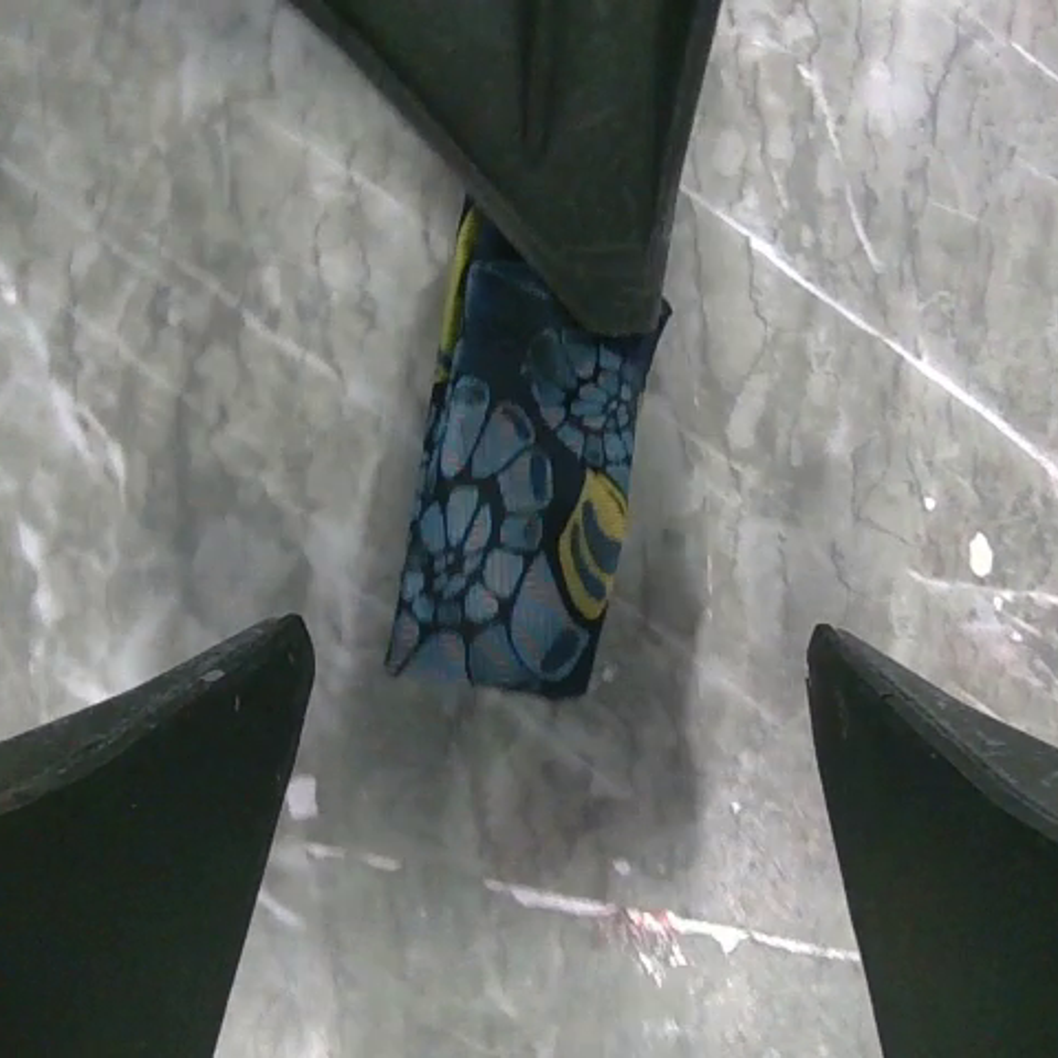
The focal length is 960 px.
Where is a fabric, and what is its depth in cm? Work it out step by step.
Position in the image: (536, 397)
Endpoints: (427, 439), (628, 478)
Size in the image = √((628 - 427)² + (478 - 439)²) = 205 px
Real size ≈ 3.7 cm
Distance = focal length × real size / size in the image = 960 × 3.7 / 205 = 17.3 cm
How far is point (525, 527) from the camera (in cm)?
16.5
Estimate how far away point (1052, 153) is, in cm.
20.9
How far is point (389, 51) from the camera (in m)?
0.138
